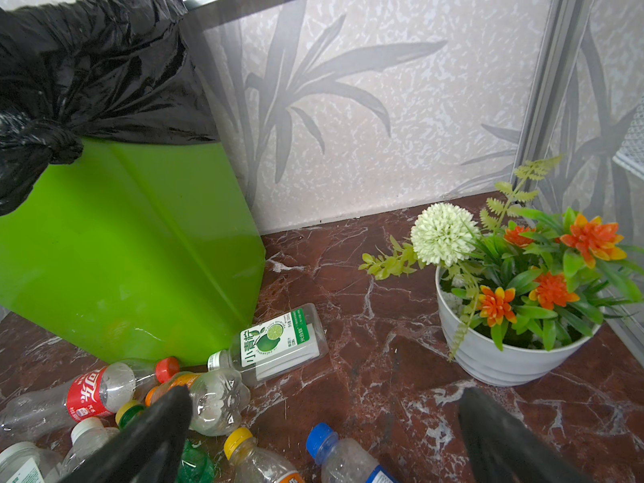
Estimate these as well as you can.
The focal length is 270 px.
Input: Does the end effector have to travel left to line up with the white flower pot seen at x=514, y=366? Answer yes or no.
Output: No
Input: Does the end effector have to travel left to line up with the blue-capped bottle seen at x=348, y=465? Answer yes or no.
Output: No
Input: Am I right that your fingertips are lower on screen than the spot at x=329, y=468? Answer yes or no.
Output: No
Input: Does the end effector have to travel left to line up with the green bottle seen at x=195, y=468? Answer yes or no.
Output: Yes
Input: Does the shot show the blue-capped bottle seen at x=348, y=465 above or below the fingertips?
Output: Below
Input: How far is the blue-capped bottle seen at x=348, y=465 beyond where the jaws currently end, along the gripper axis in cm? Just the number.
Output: 7.2
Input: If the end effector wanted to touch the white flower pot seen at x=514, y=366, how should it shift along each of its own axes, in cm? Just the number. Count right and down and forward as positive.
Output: (16.8, 10.5, 10.0)
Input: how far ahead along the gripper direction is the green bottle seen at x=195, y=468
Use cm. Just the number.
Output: 8.8
